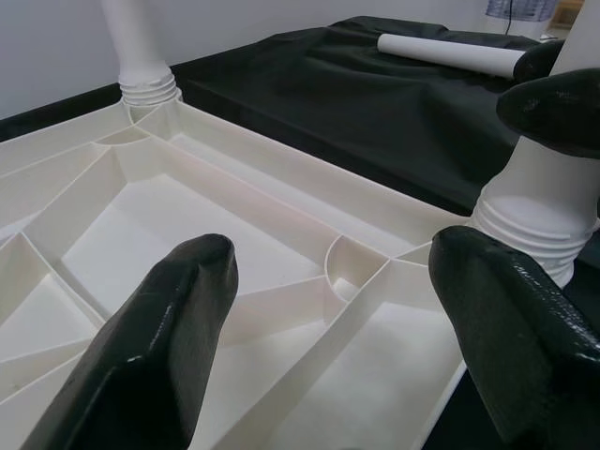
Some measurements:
the spot at x=310, y=283/the spot at x=215, y=301 closer to camera: The spot at x=215, y=301.
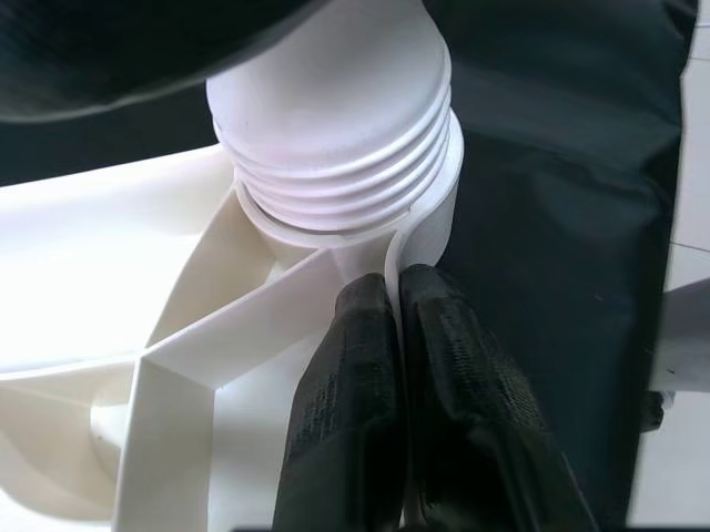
the spot at x=423, y=205/the spot at x=429, y=503 closer to camera: The spot at x=429, y=503.
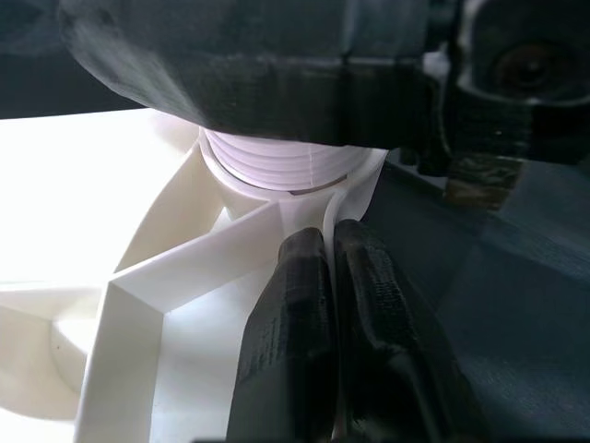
the spot at x=292, y=172/the spot at x=182, y=329 closer to camera: The spot at x=292, y=172.
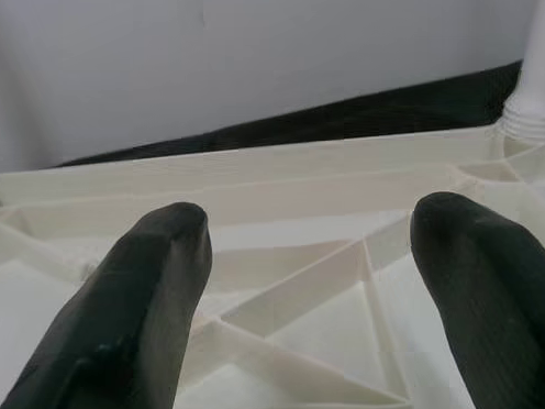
the spot at x=203, y=278/the spot at x=358, y=67 closer to camera: The spot at x=203, y=278.
